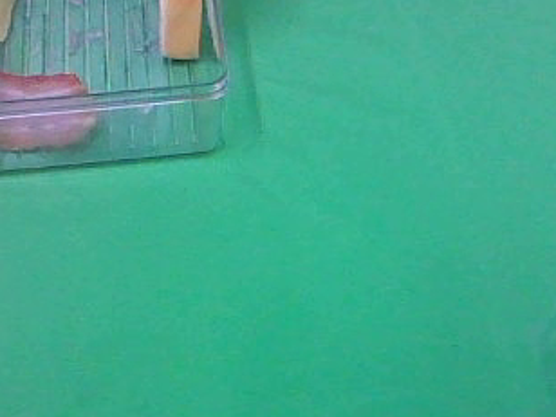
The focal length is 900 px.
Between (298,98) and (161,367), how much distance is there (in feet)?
0.552

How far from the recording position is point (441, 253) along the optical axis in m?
0.409

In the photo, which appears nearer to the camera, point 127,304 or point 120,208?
point 127,304

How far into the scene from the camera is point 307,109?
464mm

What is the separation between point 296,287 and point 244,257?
1.12 inches

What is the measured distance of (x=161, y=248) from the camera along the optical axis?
408mm

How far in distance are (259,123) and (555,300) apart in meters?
0.165

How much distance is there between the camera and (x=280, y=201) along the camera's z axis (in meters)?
0.426

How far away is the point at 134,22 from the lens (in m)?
0.502

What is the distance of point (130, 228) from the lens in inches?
16.32

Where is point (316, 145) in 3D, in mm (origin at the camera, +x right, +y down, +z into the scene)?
(19, -31, 449)

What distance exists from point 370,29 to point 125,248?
19.1cm

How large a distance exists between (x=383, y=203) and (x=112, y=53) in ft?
0.560

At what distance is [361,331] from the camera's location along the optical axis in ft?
1.256

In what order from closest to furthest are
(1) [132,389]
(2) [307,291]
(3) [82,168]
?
(1) [132,389]
(2) [307,291]
(3) [82,168]

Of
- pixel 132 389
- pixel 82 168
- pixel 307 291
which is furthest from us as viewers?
pixel 82 168

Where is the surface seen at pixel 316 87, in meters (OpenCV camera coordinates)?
(0.020, -0.063, 0.474)

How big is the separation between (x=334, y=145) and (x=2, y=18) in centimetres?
19.6

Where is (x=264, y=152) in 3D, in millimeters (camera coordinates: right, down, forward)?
(-7, -27, 445)

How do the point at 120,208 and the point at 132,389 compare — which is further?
the point at 120,208

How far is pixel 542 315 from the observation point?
0.390 metres

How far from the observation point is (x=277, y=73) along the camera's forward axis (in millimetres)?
480

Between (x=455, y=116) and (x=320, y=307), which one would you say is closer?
(x=320, y=307)
